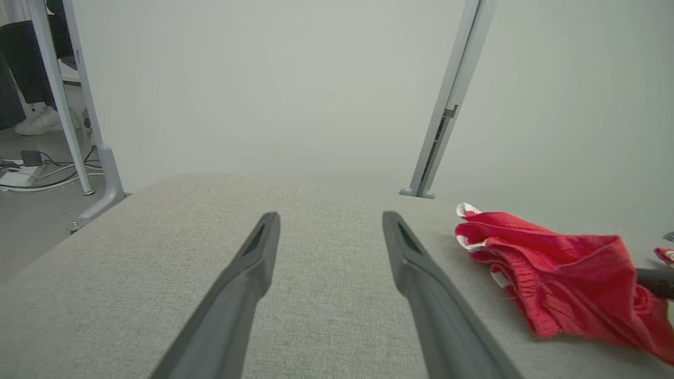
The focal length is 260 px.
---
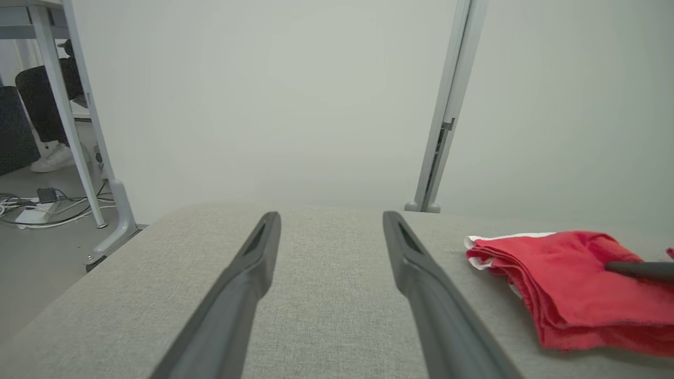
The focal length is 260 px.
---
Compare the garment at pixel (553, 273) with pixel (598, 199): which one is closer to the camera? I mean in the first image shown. the garment at pixel (553, 273)
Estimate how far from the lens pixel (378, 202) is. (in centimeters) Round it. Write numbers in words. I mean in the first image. forty-two centimetres
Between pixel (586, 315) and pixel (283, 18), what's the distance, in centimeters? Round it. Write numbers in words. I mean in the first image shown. seventy-six centimetres
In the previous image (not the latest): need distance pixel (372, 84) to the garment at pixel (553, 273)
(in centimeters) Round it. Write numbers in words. sixty centimetres
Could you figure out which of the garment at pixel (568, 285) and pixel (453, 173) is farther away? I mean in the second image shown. pixel (453, 173)
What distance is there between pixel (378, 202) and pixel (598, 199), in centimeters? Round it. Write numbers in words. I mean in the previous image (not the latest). eighty-nine centimetres
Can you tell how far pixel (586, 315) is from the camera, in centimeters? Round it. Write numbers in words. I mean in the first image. twenty centimetres
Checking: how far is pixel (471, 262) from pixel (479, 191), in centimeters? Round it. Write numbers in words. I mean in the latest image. fifty-eight centimetres
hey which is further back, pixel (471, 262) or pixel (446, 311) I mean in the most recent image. pixel (471, 262)
